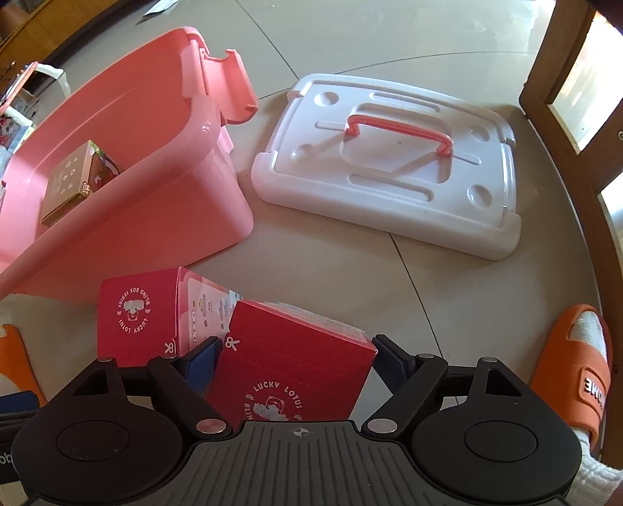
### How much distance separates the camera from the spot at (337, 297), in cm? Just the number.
25.6

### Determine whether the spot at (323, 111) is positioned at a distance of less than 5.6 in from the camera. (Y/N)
N

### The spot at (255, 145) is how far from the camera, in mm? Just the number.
318

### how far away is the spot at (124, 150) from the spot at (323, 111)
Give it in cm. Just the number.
24.0

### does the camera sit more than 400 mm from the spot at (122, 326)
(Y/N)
N

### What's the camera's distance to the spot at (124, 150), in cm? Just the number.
28.3

